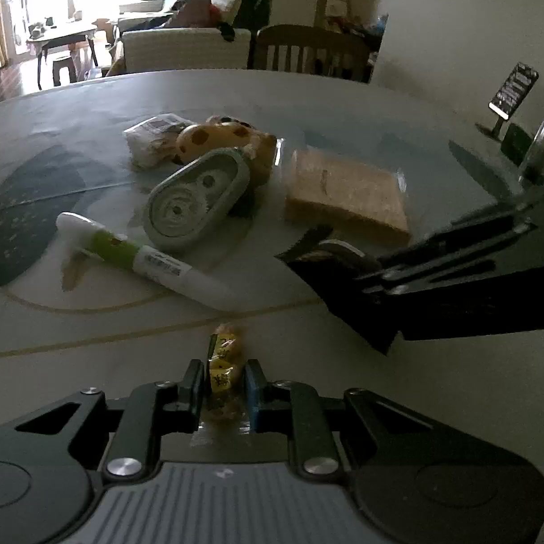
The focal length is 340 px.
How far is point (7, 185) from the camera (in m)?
0.25
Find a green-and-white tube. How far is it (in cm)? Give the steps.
Pixel: (83, 232)
Endpoints: (140, 275), (153, 247)
Span in the image = sqrt((153 - 140)^2 + (275 - 247)^2) = 31 px
True span ≈ 1.7 cm
Depth = focal length * true span / span in the image = 340 * 1.7 / 31 = 18.6 cm
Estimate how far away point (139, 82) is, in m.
0.40
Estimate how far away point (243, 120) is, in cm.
33.1
